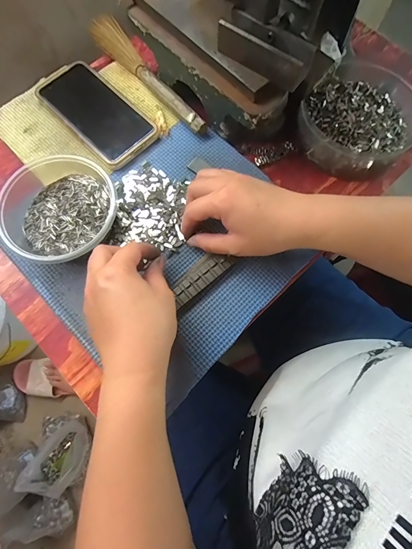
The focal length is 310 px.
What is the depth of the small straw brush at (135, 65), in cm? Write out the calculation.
Edge pixels: (99, 16), (201, 133)
True size across the line of sight: about 19.6 cm
Size in the image = sqrt((201 - 99)^2 + (133 - 16)^2) = 155 px
Distance = focal length * true size / size in the image = 310 * 19.6 / 155 = 39.2 cm
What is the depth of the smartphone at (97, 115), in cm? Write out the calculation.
Edge pixels: (58, 74), (138, 154)
True size across the line of sight: about 13.8 cm
Size in the image = sqrt((138 - 58)^2 + (154 - 74)^2) = 113 px
Distance = focal length * true size / size in the image = 310 * 13.8 / 113 = 37.9 cm
